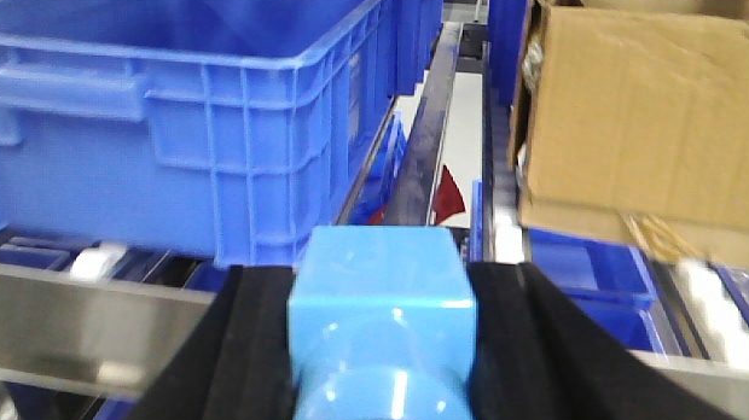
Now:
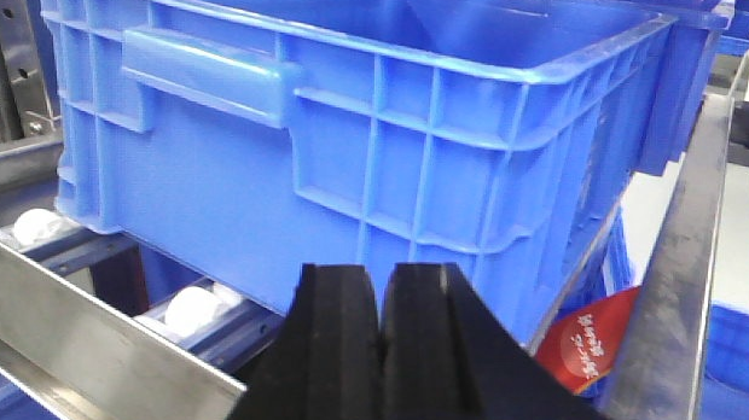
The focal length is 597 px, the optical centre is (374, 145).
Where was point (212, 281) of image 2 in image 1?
[100, 241]
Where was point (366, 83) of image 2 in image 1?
[195, 81]
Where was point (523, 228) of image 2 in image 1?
[314, 151]
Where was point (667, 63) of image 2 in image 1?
[400, 12]
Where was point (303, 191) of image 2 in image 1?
[165, 159]
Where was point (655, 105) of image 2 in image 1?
[399, 44]
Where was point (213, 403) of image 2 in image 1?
[139, 312]
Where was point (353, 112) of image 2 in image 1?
[190, 102]
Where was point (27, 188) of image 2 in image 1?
out of view
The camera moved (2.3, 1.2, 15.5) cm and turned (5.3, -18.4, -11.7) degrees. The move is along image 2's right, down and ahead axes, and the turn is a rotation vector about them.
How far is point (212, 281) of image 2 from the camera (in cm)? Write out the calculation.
Match in image 1: (100, 241)
Lens distortion: small
Without the rotation = (100, 241) rotated by (-5.3, 18.4, 11.7) degrees = (288, 252)
Shift in x = 288 − 212 = 76 px
Pixels from centre = 288 − 374 = -86 px
Depth = (focal length × move right − pixels from centre × move ahead) ÷ shift = (597 × 2.3 − (-86) × 15.5) ÷ 76 = (1373.1 − (-1333)) ÷ 76 = 2706.1 ÷ 76 = 35.6 cm
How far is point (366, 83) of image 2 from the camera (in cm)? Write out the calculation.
Match in image 1: (195, 81)
Lens distortion: small
Without the rotation = (195, 81) rotated by (-5.3, 18.4, 11.7) degrees = (401, 124)
Shift in y = 124 − 83 = 41 px
Pixels from centre = 124 − 145 = -21 px
Depth = (focal length × move down − pixels from centre × move ahead) ÷ shift = (597 × 1.2 − (-21) × 15.5) ÷ 41 = (716.4 − (-325.5)) ÷ 41 = 1041.9 ÷ 41 = 25.4 cm
